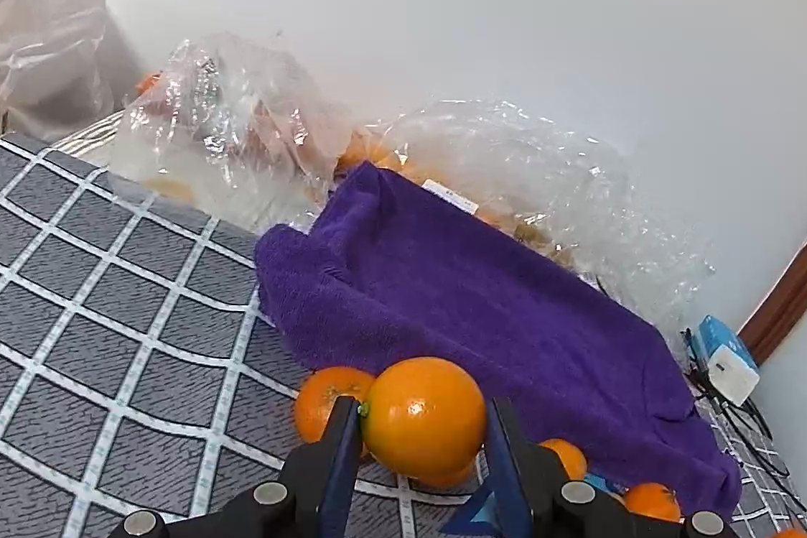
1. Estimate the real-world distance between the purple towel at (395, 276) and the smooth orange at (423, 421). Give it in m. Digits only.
0.208
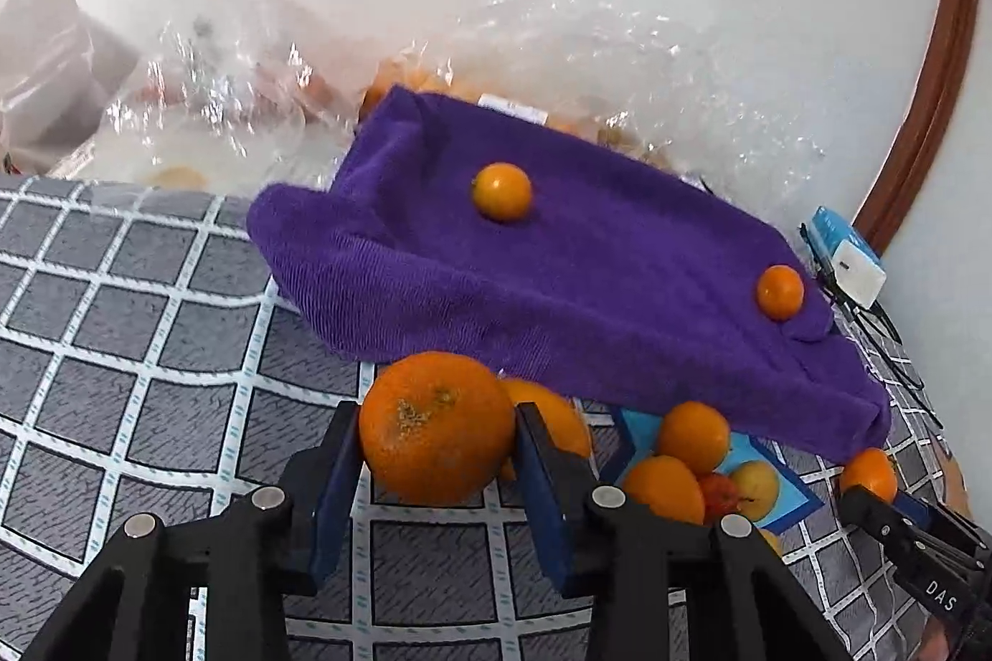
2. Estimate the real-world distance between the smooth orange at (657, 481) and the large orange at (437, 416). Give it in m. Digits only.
0.084
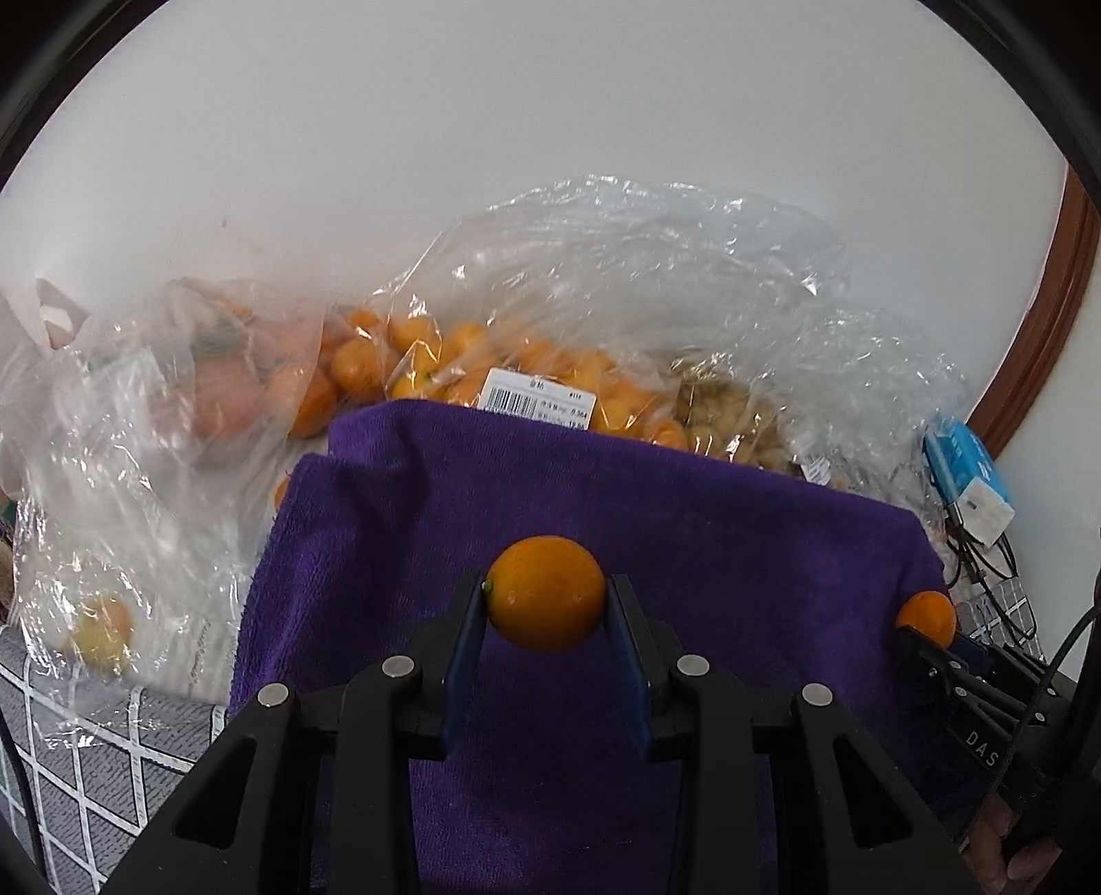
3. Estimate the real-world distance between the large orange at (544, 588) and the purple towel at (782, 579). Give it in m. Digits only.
0.156
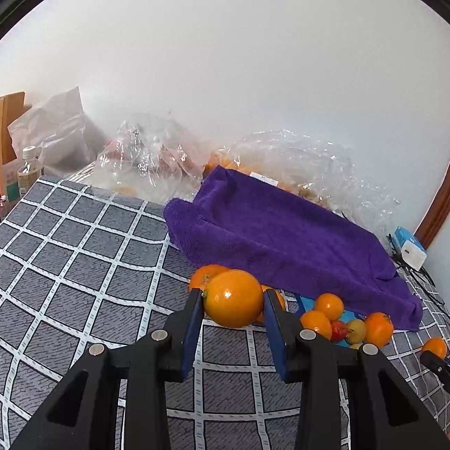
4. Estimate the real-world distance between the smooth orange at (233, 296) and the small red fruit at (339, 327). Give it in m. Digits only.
0.139
